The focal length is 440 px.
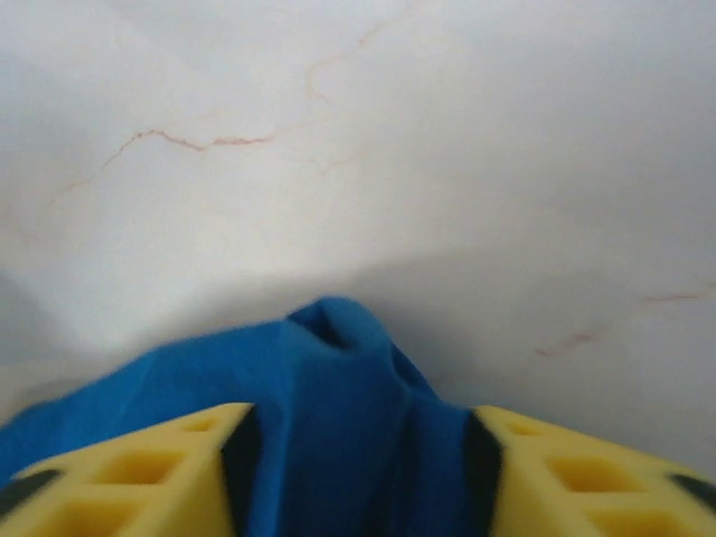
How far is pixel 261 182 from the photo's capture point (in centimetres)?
16.1

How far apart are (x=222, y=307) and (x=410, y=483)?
9.4cm

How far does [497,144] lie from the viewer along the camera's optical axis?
0.421 feet

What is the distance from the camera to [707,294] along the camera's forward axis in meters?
0.10

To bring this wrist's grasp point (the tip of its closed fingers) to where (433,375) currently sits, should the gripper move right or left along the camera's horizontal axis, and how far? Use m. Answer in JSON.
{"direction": "right", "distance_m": 0.022}

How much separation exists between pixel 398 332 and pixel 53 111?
0.21m

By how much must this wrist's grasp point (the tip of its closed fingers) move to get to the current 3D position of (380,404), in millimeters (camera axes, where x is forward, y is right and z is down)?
(8, 4, -2)

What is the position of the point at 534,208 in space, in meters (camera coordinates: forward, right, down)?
(0.123, 0.050, -0.017)

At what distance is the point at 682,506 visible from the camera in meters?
0.06

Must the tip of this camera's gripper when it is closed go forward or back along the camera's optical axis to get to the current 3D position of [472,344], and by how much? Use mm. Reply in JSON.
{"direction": "forward", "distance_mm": 32}

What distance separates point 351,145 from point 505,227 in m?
0.06

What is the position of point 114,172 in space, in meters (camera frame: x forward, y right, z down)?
(0.194, -0.107, -0.043)

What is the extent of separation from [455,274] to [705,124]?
0.07m

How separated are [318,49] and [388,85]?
0.107 feet

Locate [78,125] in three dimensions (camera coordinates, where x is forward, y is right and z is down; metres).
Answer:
(0.208, -0.132, -0.068)

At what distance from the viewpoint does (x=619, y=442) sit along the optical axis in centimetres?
11.0

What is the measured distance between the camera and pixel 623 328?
111mm

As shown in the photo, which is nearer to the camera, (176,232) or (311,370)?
(311,370)

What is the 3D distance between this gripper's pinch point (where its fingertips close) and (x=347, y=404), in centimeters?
0.7

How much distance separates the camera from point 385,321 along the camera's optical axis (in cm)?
13.7

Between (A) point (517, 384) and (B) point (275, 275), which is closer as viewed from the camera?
(A) point (517, 384)

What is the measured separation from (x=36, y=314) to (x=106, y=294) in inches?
1.93

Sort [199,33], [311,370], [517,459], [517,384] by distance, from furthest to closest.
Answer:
1. [199,33]
2. [517,384]
3. [311,370]
4. [517,459]

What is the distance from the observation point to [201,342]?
0.437 ft

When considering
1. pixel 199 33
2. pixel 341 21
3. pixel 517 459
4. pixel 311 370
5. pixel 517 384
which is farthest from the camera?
pixel 199 33

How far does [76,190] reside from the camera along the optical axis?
0.670 feet

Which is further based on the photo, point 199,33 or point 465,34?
point 199,33
